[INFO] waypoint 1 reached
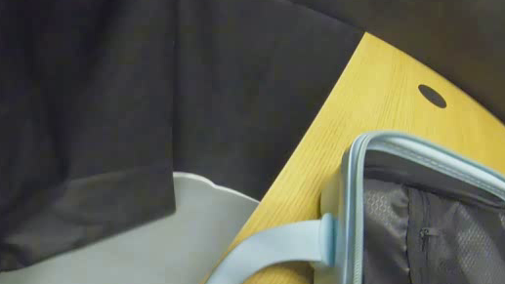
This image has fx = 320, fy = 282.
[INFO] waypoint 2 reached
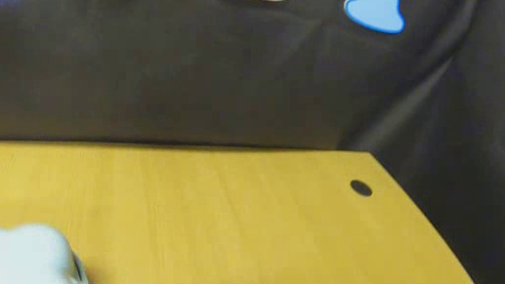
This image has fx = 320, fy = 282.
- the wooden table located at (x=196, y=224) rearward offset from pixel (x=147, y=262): 0.081 m
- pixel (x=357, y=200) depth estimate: 0.591 m
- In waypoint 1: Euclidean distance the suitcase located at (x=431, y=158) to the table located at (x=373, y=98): 0.192 m
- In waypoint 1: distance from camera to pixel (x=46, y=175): 0.524 m
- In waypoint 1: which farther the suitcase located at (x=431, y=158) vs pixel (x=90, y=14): pixel (x=90, y=14)
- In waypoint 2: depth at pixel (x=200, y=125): 0.555 m
